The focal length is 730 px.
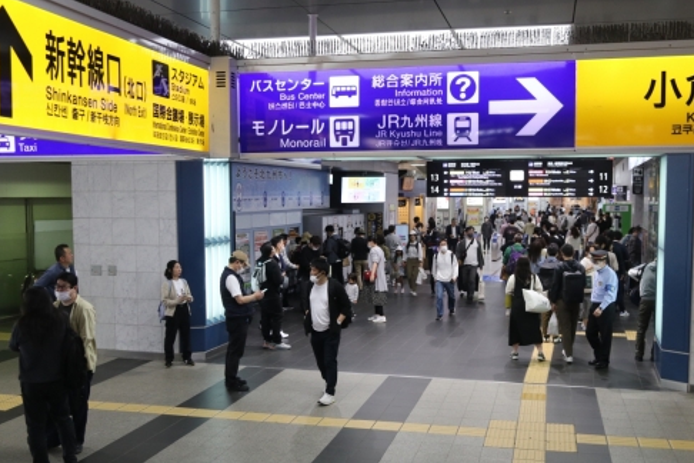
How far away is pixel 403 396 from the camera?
7.59 metres

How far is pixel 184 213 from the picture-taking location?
9345mm

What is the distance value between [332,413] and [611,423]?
264 centimetres

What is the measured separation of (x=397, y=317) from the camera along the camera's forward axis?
41.7ft

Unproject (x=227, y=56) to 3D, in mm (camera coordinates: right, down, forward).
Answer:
(-1429, -2104, 8976)

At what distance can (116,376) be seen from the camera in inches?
341

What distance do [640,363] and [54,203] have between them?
428 inches

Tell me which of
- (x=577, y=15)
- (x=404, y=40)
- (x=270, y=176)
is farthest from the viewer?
(x=270, y=176)

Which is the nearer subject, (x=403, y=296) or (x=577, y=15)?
(x=577, y=15)

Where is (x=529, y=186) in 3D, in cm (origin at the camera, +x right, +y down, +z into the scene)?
(349, -86, 1387)

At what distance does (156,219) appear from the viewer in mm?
9473

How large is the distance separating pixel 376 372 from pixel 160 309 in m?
2.69

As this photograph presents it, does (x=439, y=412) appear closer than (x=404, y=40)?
Yes

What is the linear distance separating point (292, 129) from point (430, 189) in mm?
5757

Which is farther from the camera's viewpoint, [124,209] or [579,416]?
[124,209]

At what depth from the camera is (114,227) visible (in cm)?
967

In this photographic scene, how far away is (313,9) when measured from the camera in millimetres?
10010

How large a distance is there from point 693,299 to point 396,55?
168 inches

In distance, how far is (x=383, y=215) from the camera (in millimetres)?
19267

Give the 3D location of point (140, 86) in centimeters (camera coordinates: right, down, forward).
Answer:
(-198, -139, 722)

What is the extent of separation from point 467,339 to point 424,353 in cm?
122

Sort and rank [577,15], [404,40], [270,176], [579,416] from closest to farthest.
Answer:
1. [579,416]
2. [404,40]
3. [577,15]
4. [270,176]

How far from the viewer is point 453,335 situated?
1102 centimetres
